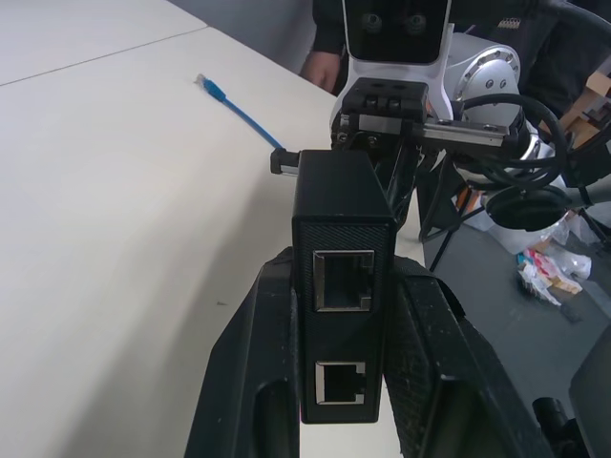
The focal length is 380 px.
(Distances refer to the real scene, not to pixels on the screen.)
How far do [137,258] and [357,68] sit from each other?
0.168m

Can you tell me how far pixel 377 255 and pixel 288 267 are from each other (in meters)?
0.020

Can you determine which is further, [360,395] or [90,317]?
[90,317]

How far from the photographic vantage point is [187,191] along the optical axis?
0.967 ft

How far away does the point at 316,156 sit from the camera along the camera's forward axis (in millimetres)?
110

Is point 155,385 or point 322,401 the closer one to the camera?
point 322,401

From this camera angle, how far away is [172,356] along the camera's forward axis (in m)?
0.197

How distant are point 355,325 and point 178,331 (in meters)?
0.157

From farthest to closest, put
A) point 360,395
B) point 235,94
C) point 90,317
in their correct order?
point 235,94 > point 90,317 > point 360,395

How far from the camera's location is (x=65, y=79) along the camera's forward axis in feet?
1.075

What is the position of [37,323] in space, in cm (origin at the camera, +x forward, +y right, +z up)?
(17.8, -12.8, -4.5)

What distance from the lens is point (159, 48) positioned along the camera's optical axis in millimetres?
460

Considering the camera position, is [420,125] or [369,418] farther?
[420,125]

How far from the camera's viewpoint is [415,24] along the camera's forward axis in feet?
0.522

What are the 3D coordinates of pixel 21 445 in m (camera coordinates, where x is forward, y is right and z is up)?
(0.145, -0.111, -0.084)

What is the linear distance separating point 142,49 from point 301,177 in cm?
43.8

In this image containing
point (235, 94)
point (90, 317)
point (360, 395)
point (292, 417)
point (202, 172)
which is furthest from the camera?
point (235, 94)

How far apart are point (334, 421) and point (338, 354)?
2.2 cm

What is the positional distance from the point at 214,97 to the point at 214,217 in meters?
0.202

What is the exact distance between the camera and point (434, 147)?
16.8cm

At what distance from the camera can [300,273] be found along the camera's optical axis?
7.8 centimetres

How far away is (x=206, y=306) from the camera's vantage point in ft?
0.747

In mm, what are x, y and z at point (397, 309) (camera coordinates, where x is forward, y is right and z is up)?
(75, 18, -16)
